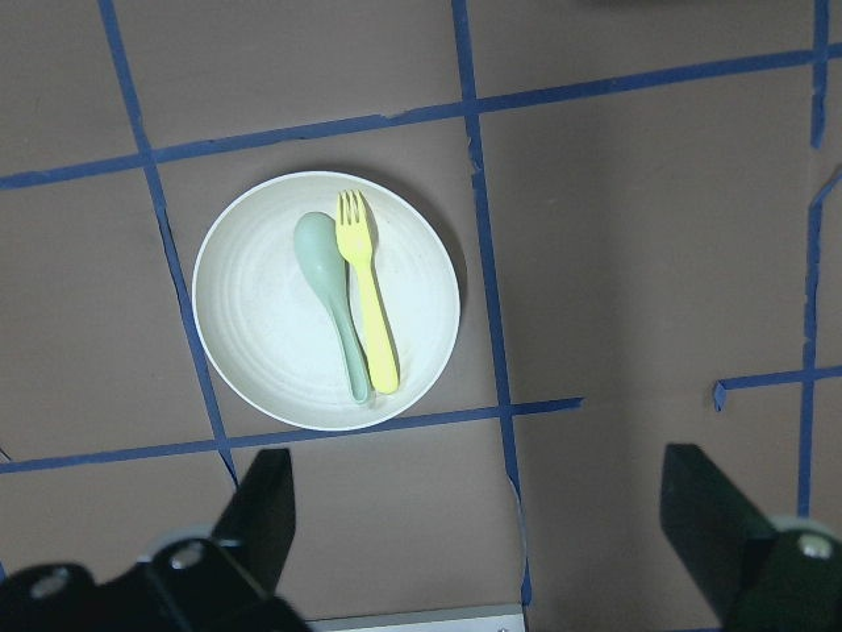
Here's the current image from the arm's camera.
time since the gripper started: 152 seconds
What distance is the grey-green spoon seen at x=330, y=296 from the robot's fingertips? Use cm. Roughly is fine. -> 32 centimetres
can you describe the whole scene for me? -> a view from above shows a white plate holding a pale green spoon and a yellow fork, on a brownish-grey surface marked off in a grid with blue tape. dark gripper fingers poke in at the bottom left and bottom right corners.
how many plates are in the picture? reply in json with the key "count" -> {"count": 1}
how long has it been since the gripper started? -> it's been 152 seconds since the gripper started.
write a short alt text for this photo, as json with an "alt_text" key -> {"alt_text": "a green spoon and a yellow fork side by side on a white plate, on a surface marked with blue tape"}
